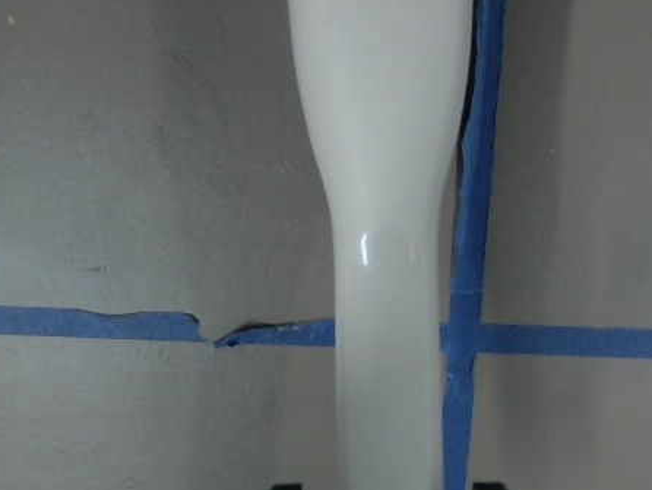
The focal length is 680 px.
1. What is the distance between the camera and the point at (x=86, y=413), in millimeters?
The point at (x=86, y=413) sits about 227 mm away.
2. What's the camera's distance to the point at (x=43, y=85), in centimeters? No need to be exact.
Depth: 20 cm.
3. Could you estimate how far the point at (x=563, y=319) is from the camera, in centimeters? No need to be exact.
It's 21 cm away.
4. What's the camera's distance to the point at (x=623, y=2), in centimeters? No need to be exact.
The camera is 18 cm from the point at (x=623, y=2).
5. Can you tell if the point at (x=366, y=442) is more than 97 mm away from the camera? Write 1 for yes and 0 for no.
1
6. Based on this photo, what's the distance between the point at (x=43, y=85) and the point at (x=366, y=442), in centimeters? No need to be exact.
Just about 14 cm.
